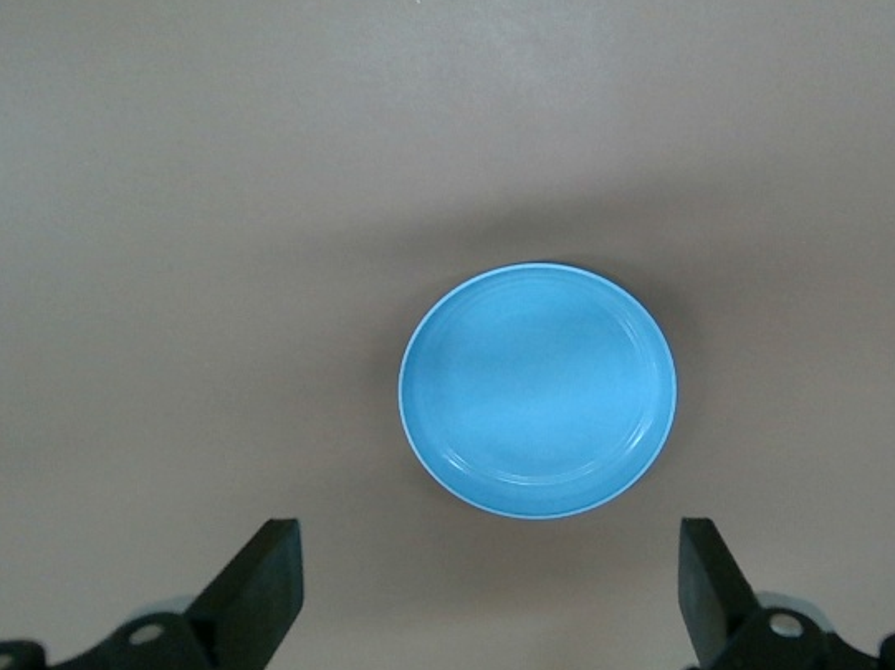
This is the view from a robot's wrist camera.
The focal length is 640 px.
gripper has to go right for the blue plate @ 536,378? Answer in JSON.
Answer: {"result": true}
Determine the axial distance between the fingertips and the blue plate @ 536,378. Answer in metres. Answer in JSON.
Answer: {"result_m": 0.306}
